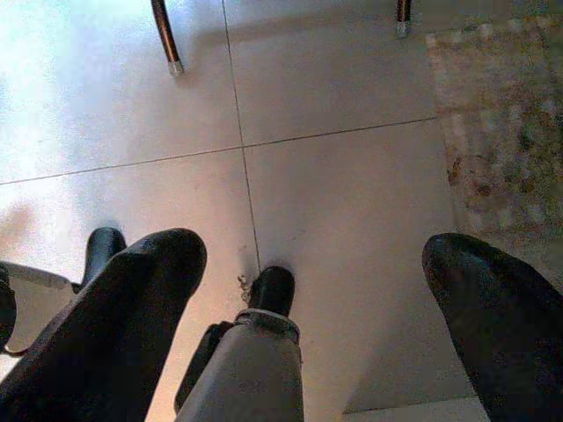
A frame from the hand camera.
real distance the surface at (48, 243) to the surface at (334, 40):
0.622 meters
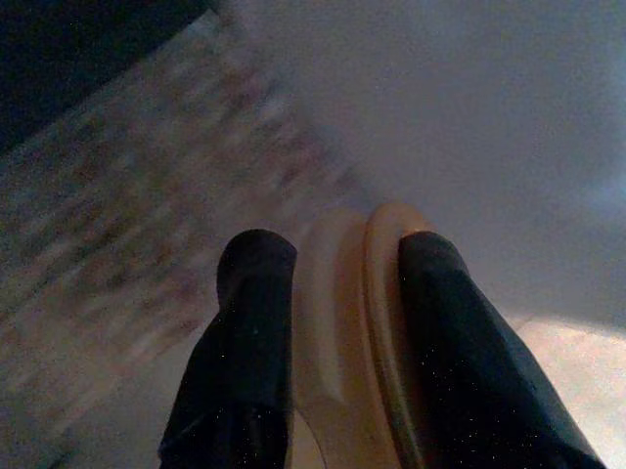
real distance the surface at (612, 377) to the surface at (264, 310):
0.876 meters
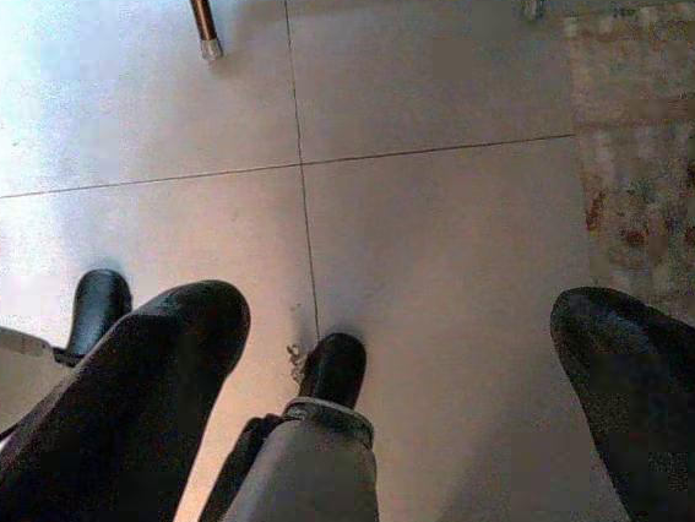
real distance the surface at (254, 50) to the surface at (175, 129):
0.139 meters
